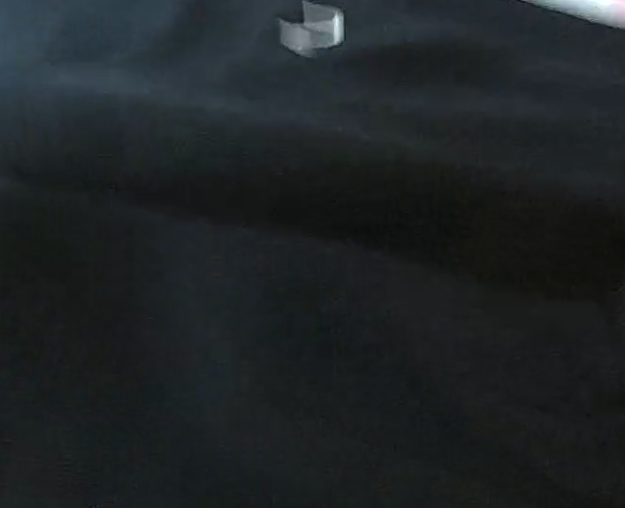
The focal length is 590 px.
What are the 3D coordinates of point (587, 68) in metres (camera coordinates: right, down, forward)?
(0.108, -0.080, 0.214)

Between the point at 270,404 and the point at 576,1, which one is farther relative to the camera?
the point at 576,1

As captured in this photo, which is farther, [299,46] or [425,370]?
[299,46]

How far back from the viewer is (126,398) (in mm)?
126

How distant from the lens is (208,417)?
0.122 metres

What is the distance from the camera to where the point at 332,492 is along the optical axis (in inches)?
4.29

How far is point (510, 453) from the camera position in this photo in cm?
10.9

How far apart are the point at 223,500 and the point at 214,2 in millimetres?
246

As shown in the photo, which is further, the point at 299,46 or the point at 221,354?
the point at 299,46

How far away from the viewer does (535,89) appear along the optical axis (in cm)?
19.9

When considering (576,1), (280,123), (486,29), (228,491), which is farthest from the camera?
(576,1)

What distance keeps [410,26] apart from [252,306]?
162 millimetres

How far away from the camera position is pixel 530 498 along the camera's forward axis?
10.3cm

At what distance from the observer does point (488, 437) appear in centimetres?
11.2

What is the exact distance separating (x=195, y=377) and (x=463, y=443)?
0.197ft

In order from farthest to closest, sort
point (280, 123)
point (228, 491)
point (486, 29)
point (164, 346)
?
point (486, 29) → point (280, 123) → point (164, 346) → point (228, 491)

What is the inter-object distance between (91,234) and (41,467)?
0.212 feet

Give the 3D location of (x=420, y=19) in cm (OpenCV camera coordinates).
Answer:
(4.5, -10.6, 24.5)

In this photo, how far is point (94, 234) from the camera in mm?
155

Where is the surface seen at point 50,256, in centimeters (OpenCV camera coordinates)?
(-7.2, -0.2, 15.2)

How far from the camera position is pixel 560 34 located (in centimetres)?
23.8

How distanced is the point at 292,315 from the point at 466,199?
0.176 ft
